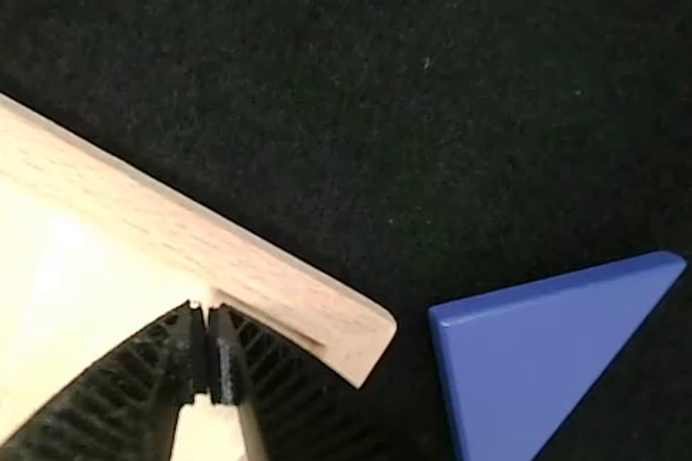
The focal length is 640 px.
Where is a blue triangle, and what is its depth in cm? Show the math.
Position in the image: (523, 349)
Edge pixels: (476, 297), (589, 387)
Apparent span = √((589 - 476)² + (387 - 297)²) = 144 px
Physical span ≈ 2.9 cm
Depth = focal length × physical span / apparent span = 640 × 2.9 / 144 = 12.9 cm
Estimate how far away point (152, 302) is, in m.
0.13
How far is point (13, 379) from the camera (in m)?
0.13
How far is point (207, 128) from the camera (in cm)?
12.0
